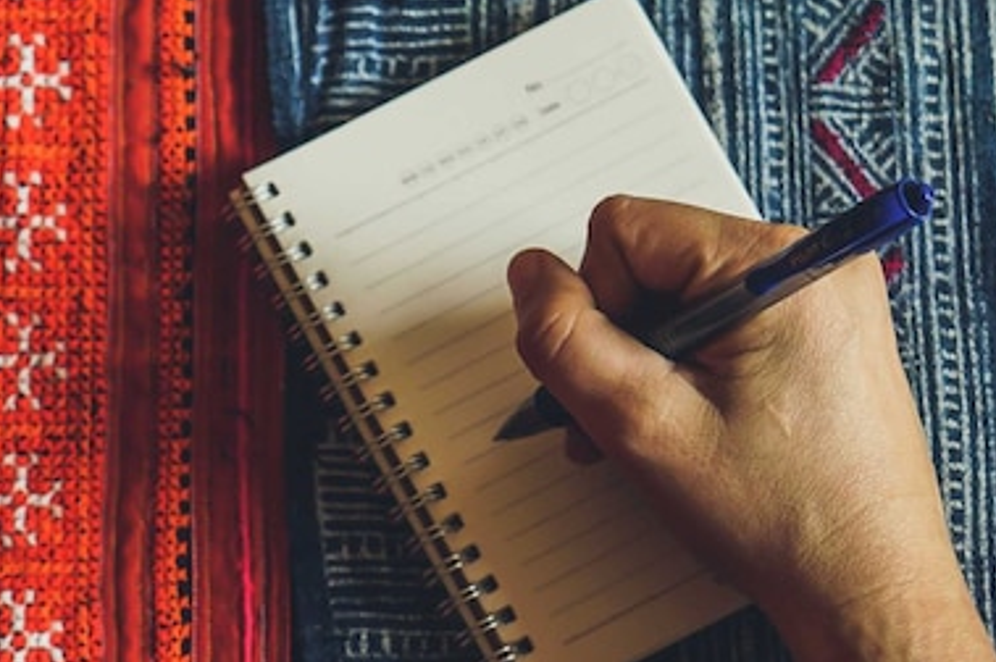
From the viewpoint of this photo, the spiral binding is 24.0in away.
